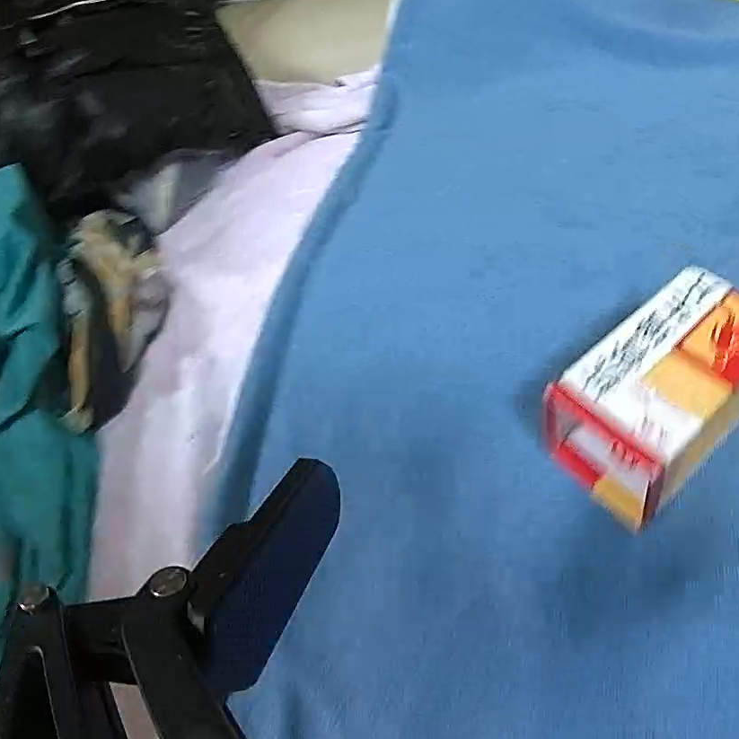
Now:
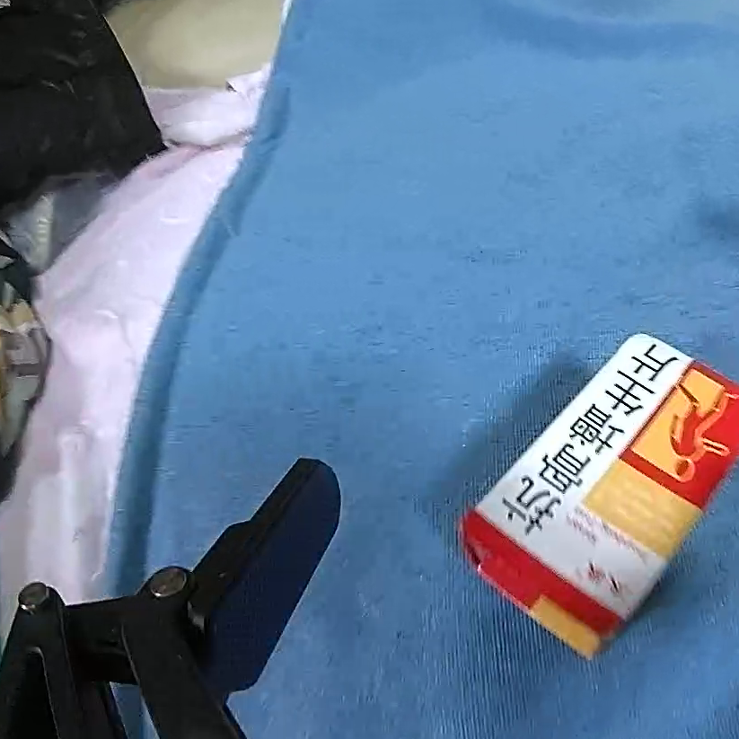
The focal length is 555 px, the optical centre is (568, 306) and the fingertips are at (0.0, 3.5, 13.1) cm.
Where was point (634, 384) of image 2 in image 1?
[687, 298]
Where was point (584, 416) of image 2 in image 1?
[646, 319]
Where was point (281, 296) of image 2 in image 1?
[397, 250]
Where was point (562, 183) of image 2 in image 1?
[637, 170]
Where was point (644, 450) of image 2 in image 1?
[691, 345]
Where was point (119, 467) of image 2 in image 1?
[240, 385]
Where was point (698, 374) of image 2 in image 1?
[735, 296]
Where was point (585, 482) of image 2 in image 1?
[645, 363]
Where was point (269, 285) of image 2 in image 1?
[385, 243]
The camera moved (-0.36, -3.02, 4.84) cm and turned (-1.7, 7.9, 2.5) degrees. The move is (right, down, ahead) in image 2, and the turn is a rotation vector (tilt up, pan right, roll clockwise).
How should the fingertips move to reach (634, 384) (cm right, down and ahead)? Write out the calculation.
Match in image 1: (687, 298)
Lens distortion: small
Corrected for the turn = (687, 298) rotated by (1.7, -7.9, -2.5) degrees = (608, 278)
Parallax in y = 278 − 384 = -106 px
Pixels from centre = 278 − 306 = -28 px
Depth = (focal length × move down − pixels from centre × move ahead) ÷ parallax = (555 × (-3.02) − (-28) × 4.84) ÷ (-106) = (-1676.1 − (-135.52)) ÷ (-106) = -1540.58 ÷ (-106) = 14.5 cm
Right of the camera = (x − centre x) × depth ÷ focal length = (634 − 568) × 14.5 ÷ 555 = 1.7 cm
Down from the camera = (y − centre y) × depth ÷ focal length = (384 − 306) × 14.5 ÷ 555 = 2.0 cm
Offset = (right, down, depth) − fingertips = (1.7, 2.0, 14.5) − (0.0, 3.5, 13.1) = (1.7, -1.5, 1.4) cm
Between the fingers? no
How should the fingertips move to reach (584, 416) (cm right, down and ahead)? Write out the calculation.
Match in image 1: (646, 319)
Lens distortion: small
Corrected for the turn = (646, 319) rotated by (1.7, -7.9, -2.5) degrees = (569, 301)
Parallax in y = 301 − 416 = -115 px
Pixels from centre = 301 − 306 = -5 px
Depth = (focal length × move down − pixels from centre × move ahead) ÷ parallax = (555 × (-3.02) − (-5) × 4.84) ÷ (-115) = (-1676.1 − (-24.2)) ÷ (-115) = -1651.9 ÷ (-115) = 14.4 cm
Right of the camera = (x − centre x) × depth ÷ focal length = (584 − 568) × 14.4 ÷ 555 = 0.4 cm
Down from the camera = (y − centre y) × depth ÷ focal length = (416 − 306) × 14.4 ÷ 555 = 2.9 cm
Offset = (right, down, depth) − fingertips = (0.4, 2.9, 14.4) − (0.0, 3.5, 13.1) = (0.4, -0.6, 1.3) cm
Between the fingers? maybe
